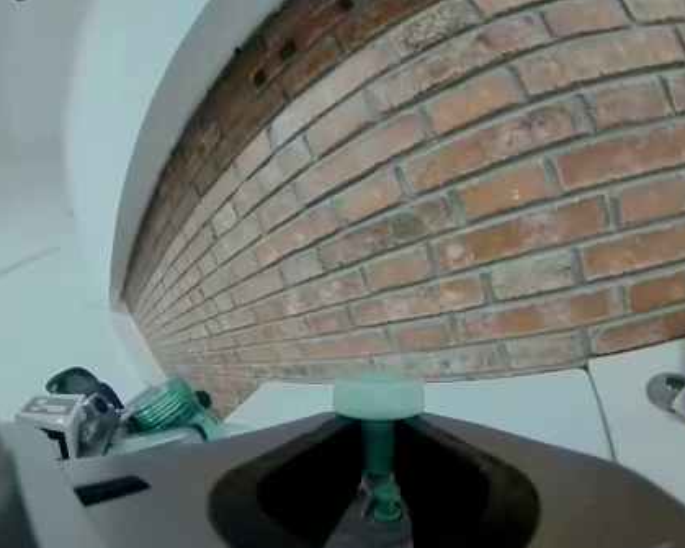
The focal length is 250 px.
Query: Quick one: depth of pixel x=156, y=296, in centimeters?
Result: 112.1 centimeters, roughly.
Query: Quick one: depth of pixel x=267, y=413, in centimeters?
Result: 55.7 centimeters, roughly.
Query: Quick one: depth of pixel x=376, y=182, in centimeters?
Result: 34.3 centimeters, roughly.
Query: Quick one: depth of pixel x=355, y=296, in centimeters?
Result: 43.1 centimeters, roughly.
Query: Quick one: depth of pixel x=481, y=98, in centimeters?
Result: 23.3 centimeters, roughly.
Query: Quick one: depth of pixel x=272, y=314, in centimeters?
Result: 58.9 centimeters, roughly.
